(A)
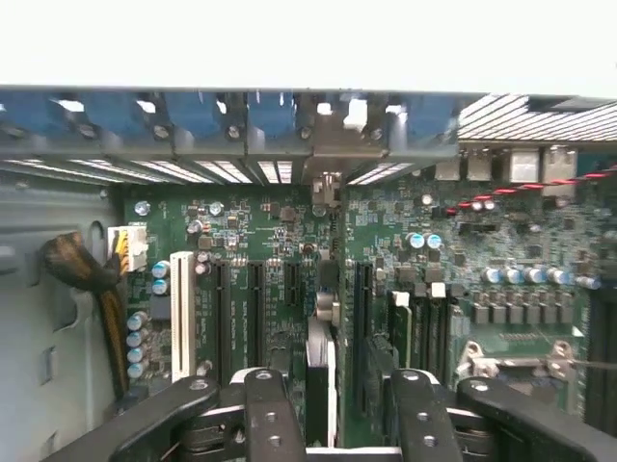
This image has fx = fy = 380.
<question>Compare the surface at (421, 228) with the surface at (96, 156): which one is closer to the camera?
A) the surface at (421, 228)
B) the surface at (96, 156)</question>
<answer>B) the surface at (96, 156)</answer>
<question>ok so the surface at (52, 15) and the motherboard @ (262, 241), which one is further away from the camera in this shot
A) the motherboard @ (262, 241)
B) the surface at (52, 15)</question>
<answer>A) the motherboard @ (262, 241)</answer>
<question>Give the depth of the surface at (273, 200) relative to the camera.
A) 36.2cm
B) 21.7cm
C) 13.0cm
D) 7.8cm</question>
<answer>B) 21.7cm</answer>
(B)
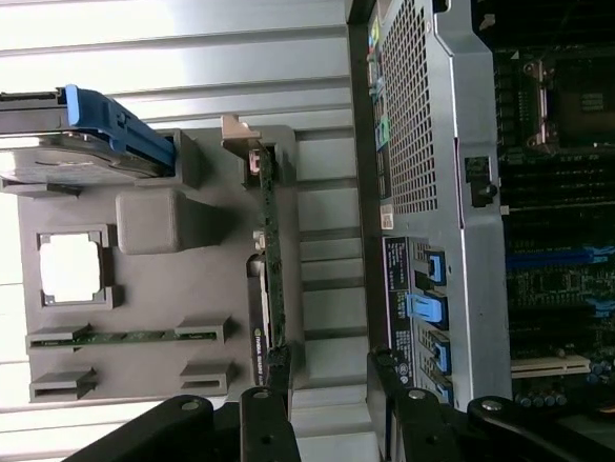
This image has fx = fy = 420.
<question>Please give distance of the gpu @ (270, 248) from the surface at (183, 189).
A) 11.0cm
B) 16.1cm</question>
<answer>A) 11.0cm</answer>
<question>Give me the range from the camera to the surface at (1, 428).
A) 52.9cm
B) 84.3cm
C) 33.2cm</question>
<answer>C) 33.2cm</answer>
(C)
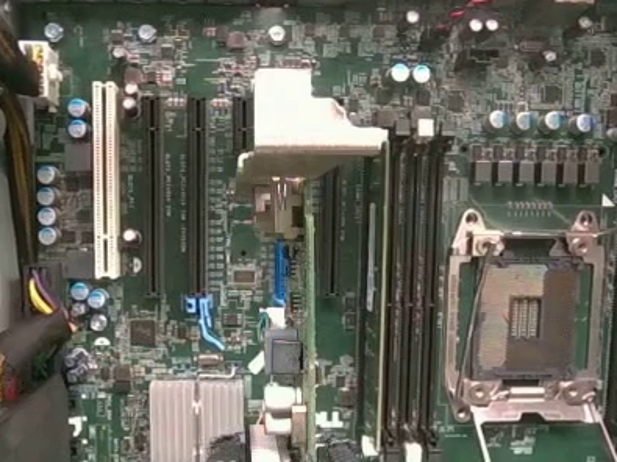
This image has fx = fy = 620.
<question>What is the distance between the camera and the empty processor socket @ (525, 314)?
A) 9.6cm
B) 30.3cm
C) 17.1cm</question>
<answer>B) 30.3cm</answer>
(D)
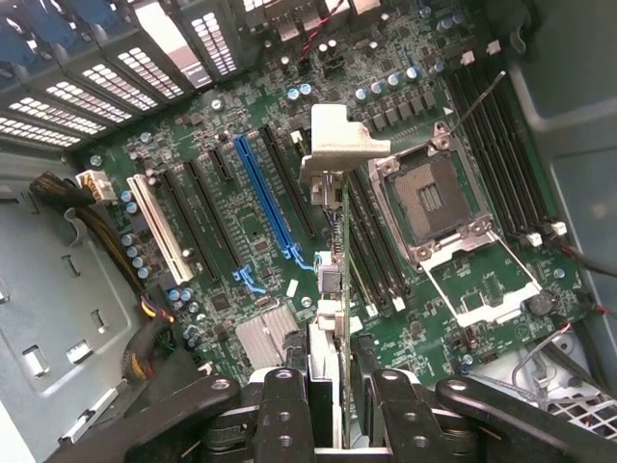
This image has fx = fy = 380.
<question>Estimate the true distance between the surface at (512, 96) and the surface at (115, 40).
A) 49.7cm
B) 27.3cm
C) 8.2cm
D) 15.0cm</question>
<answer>B) 27.3cm</answer>
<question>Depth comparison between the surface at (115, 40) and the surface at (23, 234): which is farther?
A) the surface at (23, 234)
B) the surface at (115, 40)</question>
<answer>A) the surface at (23, 234)</answer>
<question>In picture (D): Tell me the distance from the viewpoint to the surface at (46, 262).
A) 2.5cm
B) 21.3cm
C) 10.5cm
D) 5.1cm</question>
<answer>B) 21.3cm</answer>
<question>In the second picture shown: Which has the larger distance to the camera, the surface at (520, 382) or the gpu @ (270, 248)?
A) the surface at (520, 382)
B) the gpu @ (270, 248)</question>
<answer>A) the surface at (520, 382)</answer>
